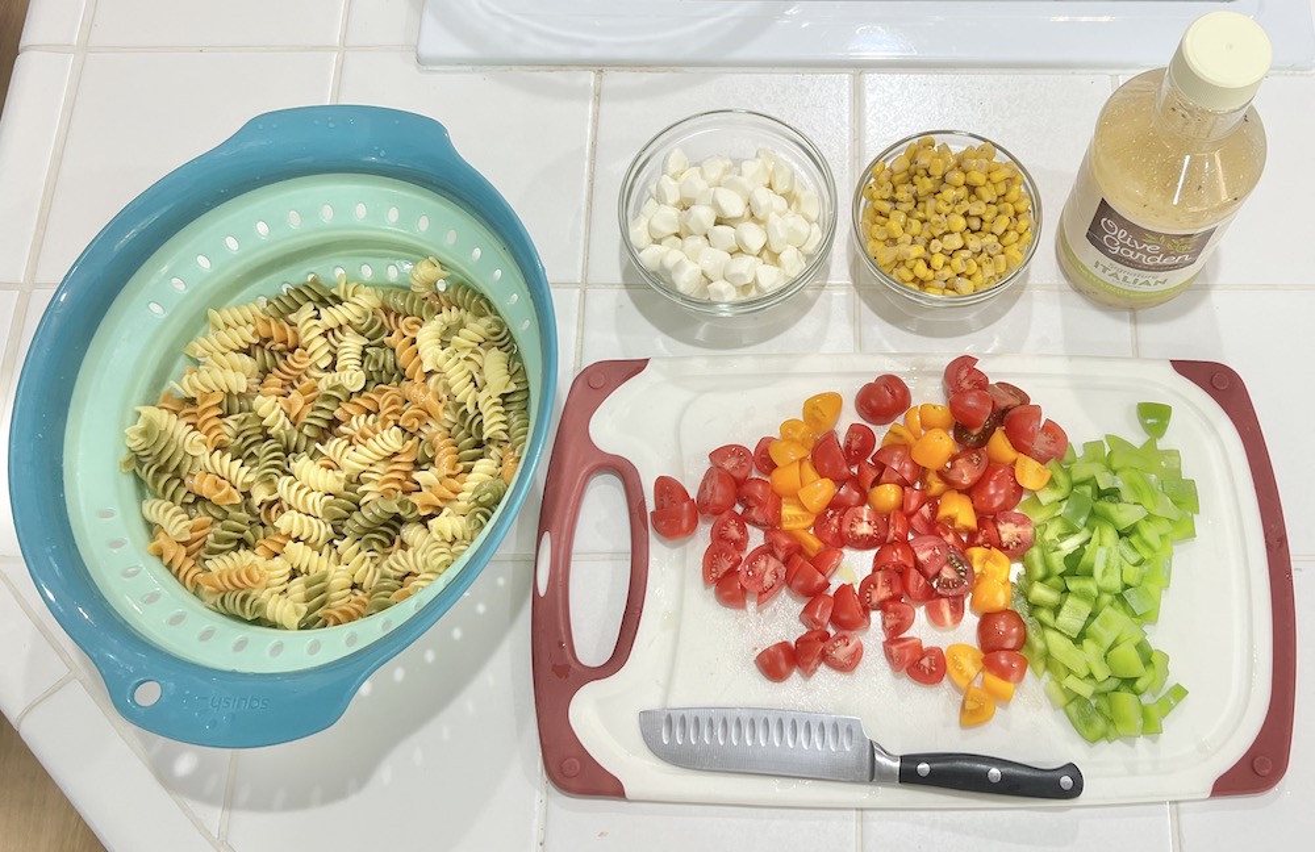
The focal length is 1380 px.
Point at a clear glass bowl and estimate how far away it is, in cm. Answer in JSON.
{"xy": [737, 149], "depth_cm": 78.7}
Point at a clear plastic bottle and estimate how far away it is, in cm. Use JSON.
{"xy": [1168, 167], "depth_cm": 66.3}
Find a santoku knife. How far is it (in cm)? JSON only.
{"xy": [833, 755], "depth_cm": 67.4}
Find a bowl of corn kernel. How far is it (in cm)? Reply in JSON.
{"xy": [946, 218], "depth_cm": 71.8}
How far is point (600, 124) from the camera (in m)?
0.811
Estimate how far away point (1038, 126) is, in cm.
79.2
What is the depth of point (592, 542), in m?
0.734
